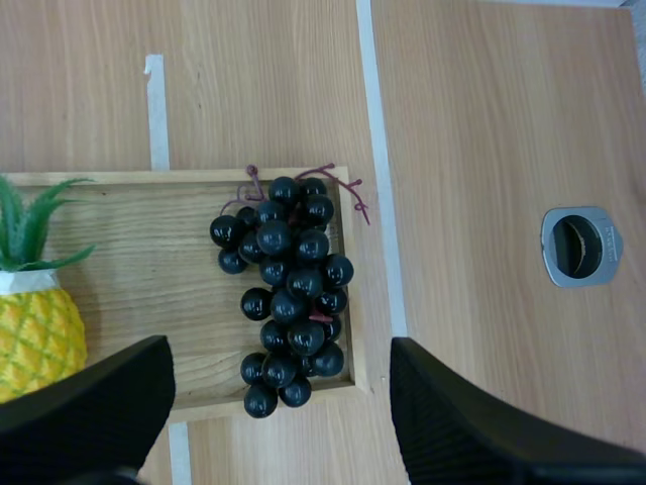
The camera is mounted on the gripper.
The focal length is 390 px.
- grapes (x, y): 288,293
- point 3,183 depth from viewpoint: 0.202 m
